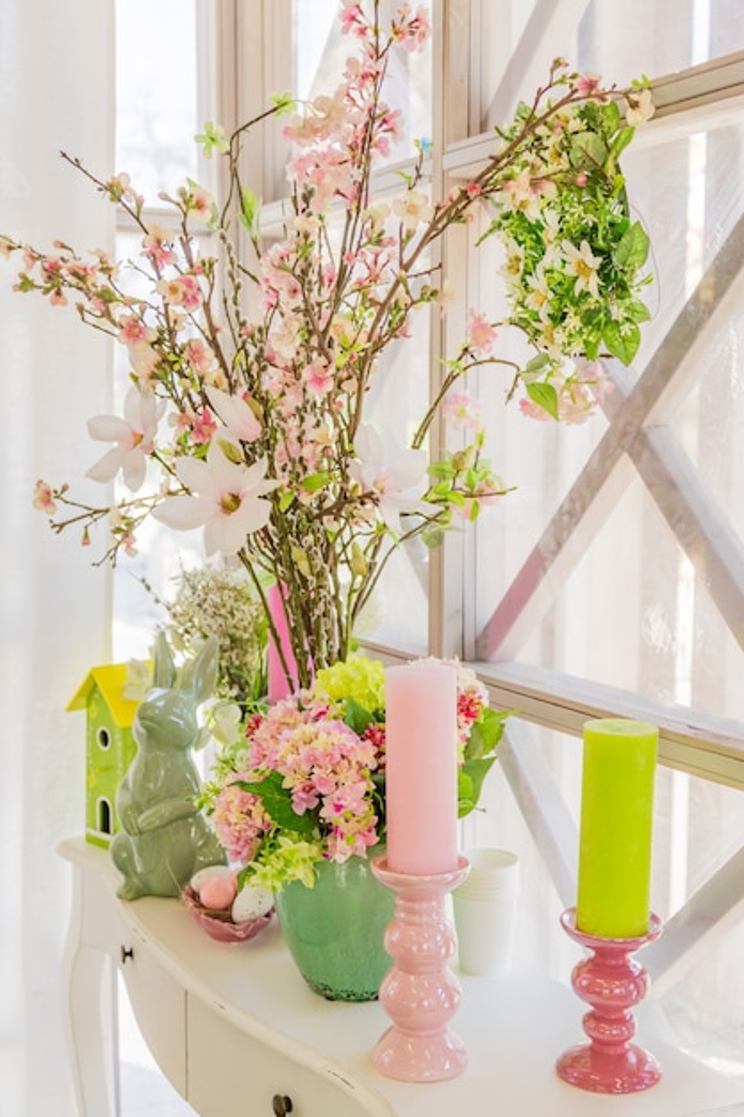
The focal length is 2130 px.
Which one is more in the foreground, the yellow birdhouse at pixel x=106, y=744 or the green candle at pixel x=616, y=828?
The green candle.
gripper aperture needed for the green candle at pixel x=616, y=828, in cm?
5.0cm.
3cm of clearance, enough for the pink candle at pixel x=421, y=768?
No.
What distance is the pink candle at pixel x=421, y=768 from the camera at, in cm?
155.3cm.
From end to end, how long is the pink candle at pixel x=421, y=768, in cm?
15.4cm.
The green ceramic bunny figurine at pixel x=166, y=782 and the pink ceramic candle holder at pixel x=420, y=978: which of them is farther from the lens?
The green ceramic bunny figurine.
